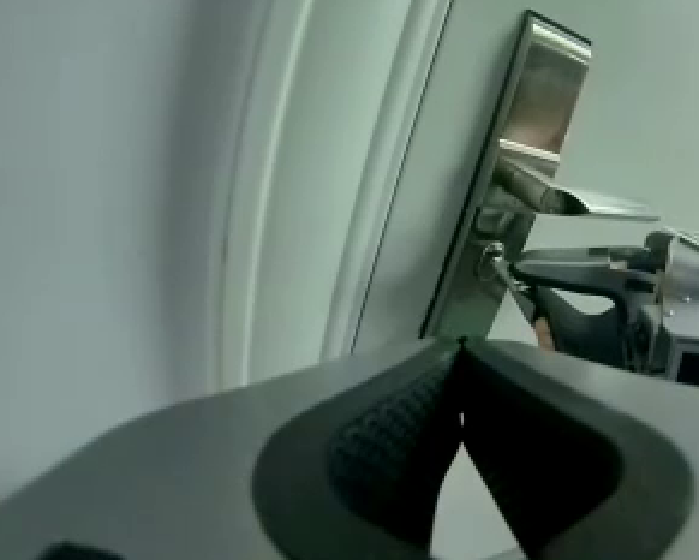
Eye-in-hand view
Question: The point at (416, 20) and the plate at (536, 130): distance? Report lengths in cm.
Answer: approx. 13.3 cm

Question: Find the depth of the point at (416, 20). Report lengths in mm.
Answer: approx. 192 mm

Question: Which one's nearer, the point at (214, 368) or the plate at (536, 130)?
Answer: the plate at (536, 130)

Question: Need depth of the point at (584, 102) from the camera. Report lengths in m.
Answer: approx. 0.244 m

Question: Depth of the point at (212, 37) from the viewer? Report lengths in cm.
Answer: approx. 18.3 cm

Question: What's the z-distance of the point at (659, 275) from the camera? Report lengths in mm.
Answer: approx. 198 mm

